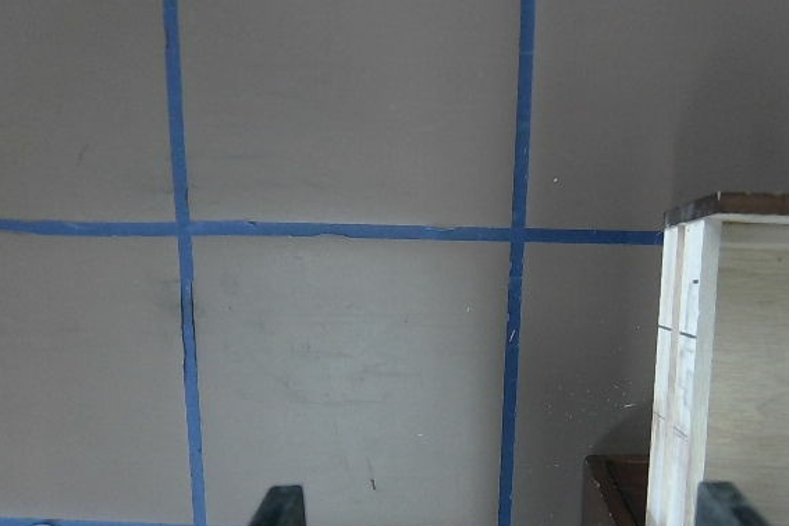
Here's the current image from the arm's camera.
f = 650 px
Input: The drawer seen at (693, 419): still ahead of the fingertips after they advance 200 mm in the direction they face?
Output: No.
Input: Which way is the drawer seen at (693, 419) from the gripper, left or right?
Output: Right.
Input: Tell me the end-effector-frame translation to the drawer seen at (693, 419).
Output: 100 mm to the right, 34 mm down and 150 mm forward.
